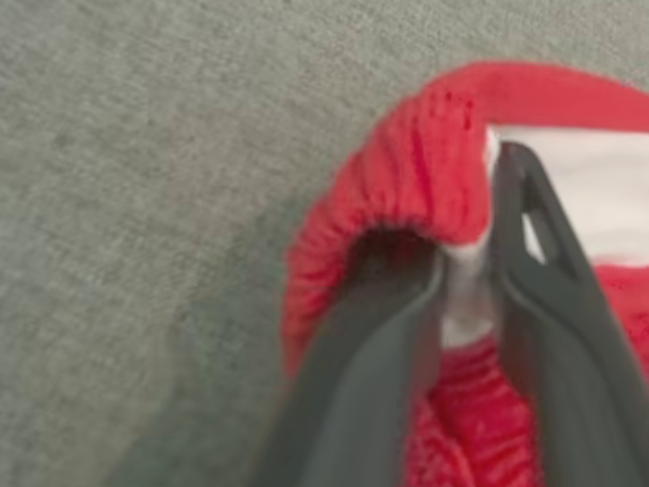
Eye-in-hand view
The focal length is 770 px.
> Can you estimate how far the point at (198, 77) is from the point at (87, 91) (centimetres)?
I'd say 1.7 cm.
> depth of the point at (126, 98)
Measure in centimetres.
The depth is 11.9 cm.
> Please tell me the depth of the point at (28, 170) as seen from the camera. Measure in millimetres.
Roughly 111 mm.
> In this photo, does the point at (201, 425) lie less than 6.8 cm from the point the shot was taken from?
No
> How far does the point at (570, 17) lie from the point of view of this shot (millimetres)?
Looks like 169 mm.
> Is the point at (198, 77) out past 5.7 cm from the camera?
Yes
